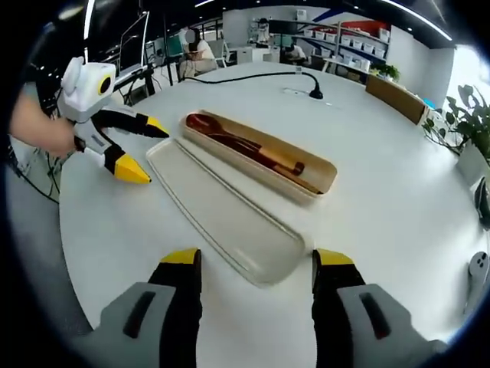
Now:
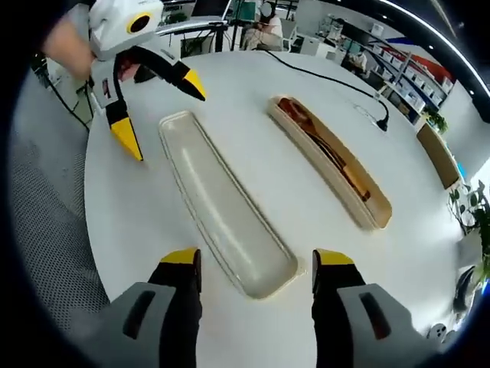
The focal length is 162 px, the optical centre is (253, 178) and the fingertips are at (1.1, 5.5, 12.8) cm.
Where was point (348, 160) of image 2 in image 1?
[265, 142]
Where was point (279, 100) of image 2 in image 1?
[185, 120]
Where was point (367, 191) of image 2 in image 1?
[297, 163]
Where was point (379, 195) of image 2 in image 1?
[318, 161]
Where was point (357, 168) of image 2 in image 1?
[279, 145]
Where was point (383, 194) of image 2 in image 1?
[322, 157]
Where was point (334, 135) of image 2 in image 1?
[242, 125]
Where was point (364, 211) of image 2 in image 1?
[293, 186]
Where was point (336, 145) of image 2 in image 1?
[247, 133]
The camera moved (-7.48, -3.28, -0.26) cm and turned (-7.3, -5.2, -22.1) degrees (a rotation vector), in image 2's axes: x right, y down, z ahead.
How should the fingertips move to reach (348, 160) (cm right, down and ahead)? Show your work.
Match in image 1: (265, 142)
Lens distortion: too large to triangulate
Depth ≈ 18.9 cm
Right of the camera ≈ 12.7 cm
Down from the camera ≈ -2.4 cm
Offset = (right, down, depth) - fingertips = (12.7, -2.4, 18.9) - (1.1, 5.5, 12.8) = (11.6, -7.9, 6.1) cm
If I closed now, would that point be between the fingertips? no
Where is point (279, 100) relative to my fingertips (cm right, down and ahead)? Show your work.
Match in image 1: (185, 120)
Lens distortion: too large to triangulate
Depth ≈ 23.0 cm
Right of the camera ≈ 3.9 cm
Down from the camera ≈ -12.1 cm
Offset = (right, down, depth) - fingertips = (3.9, -12.1, 23.0) - (1.1, 5.5, 12.8) = (2.8, -17.6, 10.2) cm
If I closed now, would that point be between the fingertips? no
